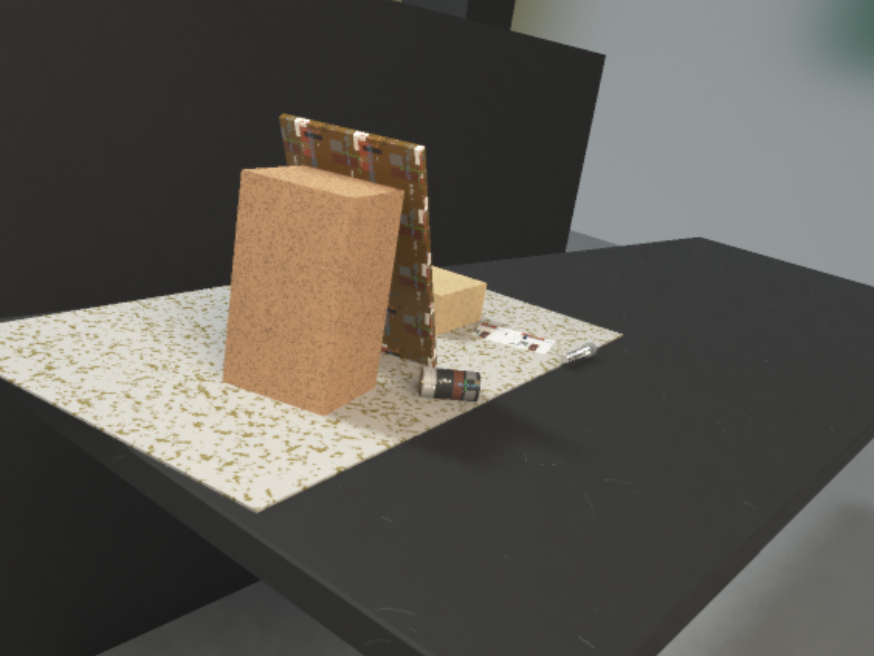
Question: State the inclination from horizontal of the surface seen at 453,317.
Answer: about 90°

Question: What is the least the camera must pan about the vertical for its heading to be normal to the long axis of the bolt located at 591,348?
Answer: about 51°

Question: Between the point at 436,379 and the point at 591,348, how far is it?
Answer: about 9.7 in

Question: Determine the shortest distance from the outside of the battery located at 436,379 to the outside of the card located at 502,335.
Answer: about 6.3 in

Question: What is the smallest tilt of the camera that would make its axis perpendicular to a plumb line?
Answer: about 18°

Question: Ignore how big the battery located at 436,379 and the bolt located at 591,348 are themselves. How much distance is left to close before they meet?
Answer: about 5.9 in

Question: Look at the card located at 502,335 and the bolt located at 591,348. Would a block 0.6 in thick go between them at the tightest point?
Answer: yes

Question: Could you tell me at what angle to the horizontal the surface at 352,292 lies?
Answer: about 90°

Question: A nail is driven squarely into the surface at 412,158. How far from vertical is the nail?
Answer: about 65°

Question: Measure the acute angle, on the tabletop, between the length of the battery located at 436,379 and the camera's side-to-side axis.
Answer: about 6°

